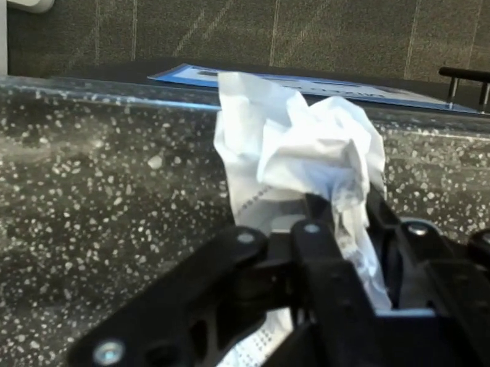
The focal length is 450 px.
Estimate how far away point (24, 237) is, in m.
0.185
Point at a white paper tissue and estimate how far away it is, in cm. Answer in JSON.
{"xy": [297, 148], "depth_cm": 15.9}
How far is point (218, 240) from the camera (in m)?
0.120
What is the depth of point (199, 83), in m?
0.381
